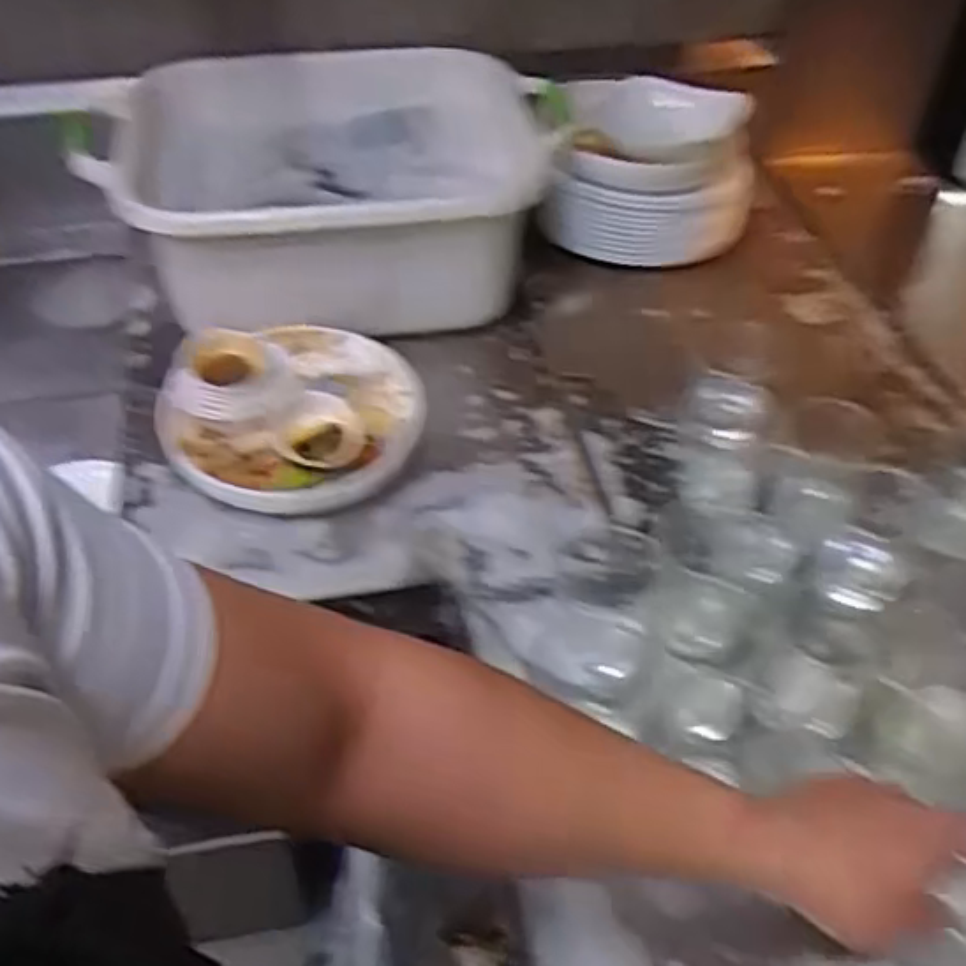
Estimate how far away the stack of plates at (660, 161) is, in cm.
110.8
